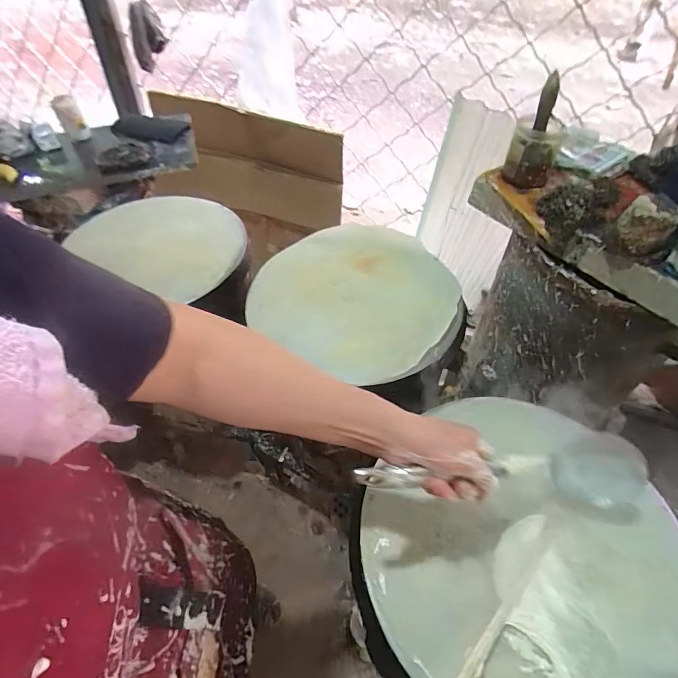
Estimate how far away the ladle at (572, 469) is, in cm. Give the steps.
Endpoints: (353, 469), (641, 494)
Real size ≈ 30.4 cm
Size in the image = √((641 − 353)² + (494 − 469)²) = 289 px
Focal length ≈ 410 px
Distance = focal length × real size ÷ size in the image = 410 × 30.4 ÷ 289 = 43.1 cm
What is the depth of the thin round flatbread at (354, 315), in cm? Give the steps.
Endpoints: (245, 302), (461, 302)
Real size ≈ 39.9 cm
Size in the image = 461 − 245 = 216 px
Distance = focal length × real size ÷ size in the image = 410 × 39.9 ÷ 216 = 75.7 cm
